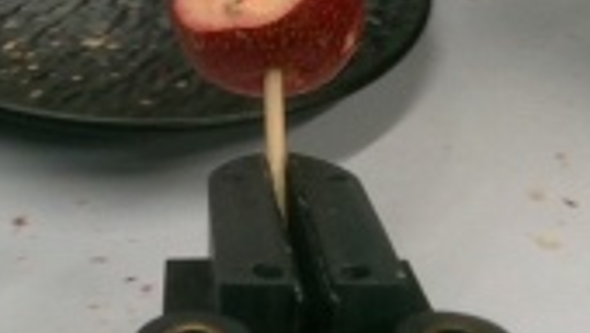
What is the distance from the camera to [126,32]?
23.9 centimetres

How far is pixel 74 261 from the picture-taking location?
0.182 metres

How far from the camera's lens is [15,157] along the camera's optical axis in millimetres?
204

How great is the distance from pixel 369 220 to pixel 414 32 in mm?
163

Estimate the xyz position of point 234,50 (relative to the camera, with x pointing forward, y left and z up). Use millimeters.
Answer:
(97, 8, 15)

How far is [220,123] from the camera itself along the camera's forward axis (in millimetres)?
198

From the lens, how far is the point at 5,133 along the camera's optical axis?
21.0 centimetres

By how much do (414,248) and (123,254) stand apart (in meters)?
0.078

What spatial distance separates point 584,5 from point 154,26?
0.598 ft

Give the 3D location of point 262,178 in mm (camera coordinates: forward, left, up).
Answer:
(104, 5, -2)

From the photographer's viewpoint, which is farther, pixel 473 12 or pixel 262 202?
pixel 473 12

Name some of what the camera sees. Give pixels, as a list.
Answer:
- stick (272, 116)

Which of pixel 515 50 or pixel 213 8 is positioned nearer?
pixel 213 8

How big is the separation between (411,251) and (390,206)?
1.7cm

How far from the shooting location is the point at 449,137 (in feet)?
0.805

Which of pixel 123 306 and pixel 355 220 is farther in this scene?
pixel 123 306

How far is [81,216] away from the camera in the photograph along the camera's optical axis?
19.3 cm

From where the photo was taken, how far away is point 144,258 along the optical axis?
0.187 metres
